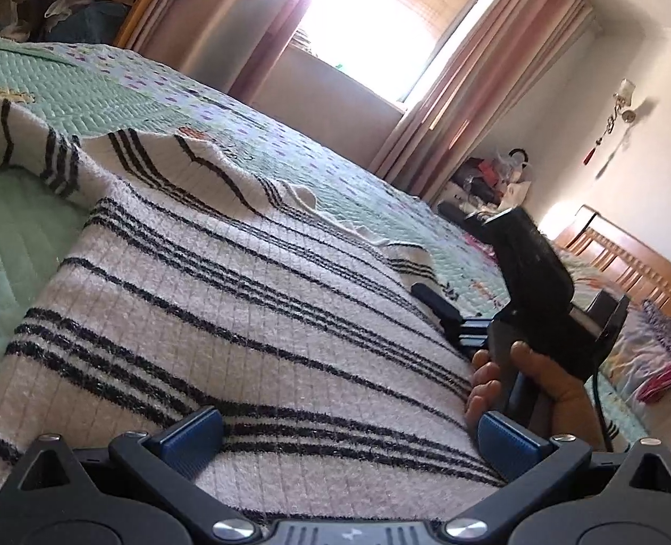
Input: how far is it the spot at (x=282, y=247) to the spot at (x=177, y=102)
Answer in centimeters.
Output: approx 59.8 cm
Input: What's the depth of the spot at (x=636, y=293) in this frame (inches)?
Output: 52.7 in or so.
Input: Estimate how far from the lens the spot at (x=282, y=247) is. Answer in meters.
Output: I'd say 0.296 m.
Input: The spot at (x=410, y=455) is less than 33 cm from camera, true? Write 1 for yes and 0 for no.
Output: 1
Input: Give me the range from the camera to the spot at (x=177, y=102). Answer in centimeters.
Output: 70.9 cm from the camera.
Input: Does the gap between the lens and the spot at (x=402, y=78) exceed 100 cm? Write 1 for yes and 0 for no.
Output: 1
